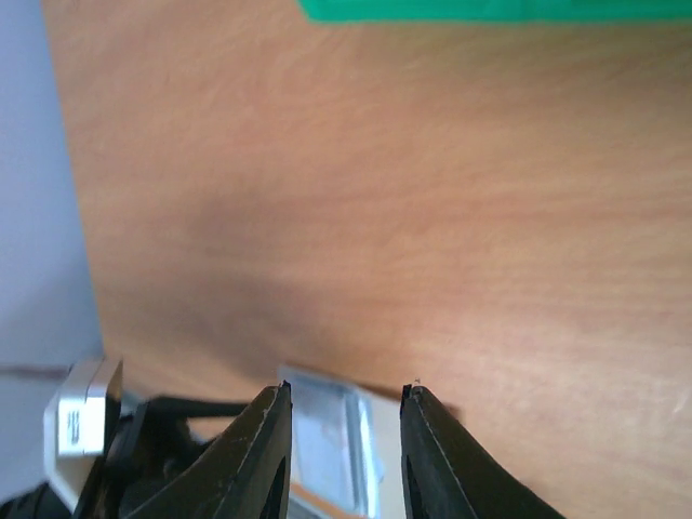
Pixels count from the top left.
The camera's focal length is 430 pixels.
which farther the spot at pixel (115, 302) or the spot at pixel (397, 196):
the spot at pixel (115, 302)
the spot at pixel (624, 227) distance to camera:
17 cm
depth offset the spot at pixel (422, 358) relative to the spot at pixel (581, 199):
7 cm
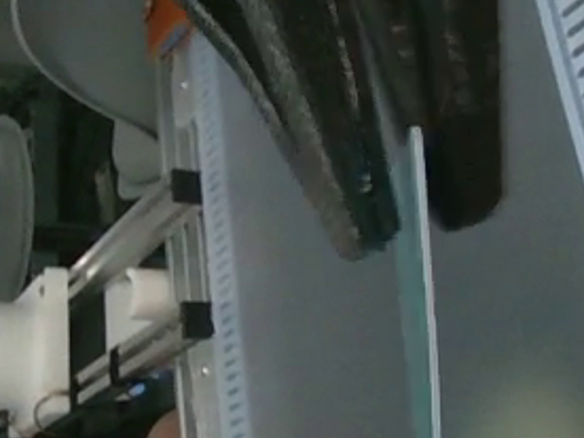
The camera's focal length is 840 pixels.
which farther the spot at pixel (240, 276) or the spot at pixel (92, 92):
the spot at pixel (92, 92)
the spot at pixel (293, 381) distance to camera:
56 cm
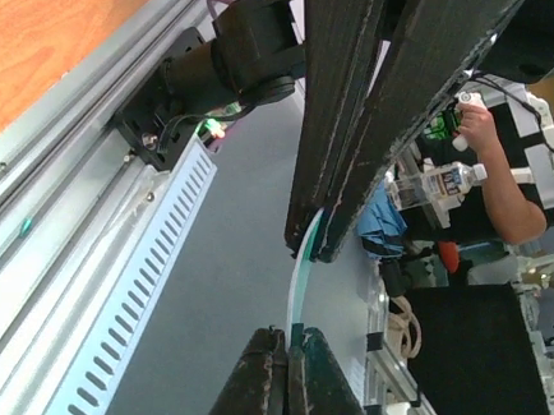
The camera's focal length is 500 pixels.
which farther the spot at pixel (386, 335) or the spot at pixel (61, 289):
the spot at pixel (386, 335)
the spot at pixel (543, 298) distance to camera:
338 cm
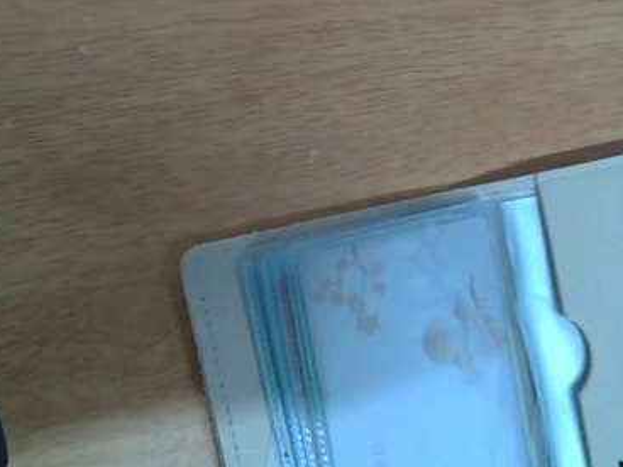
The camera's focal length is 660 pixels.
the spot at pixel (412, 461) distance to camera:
17 cm
